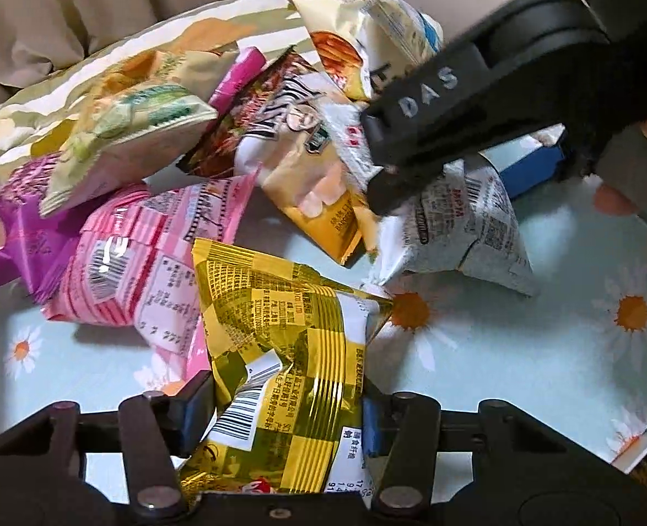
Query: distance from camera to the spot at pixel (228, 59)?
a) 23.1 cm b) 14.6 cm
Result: a) 23.1 cm
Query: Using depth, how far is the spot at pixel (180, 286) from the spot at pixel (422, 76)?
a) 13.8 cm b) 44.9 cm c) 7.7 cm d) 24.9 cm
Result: a) 13.8 cm
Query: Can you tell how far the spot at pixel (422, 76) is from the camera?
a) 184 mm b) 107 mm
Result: b) 107 mm
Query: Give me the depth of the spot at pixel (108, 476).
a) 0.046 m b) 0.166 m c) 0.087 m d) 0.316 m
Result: b) 0.166 m
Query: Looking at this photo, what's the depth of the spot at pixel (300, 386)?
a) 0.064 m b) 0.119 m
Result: b) 0.119 m
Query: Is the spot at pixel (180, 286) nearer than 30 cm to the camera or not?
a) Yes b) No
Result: a) Yes
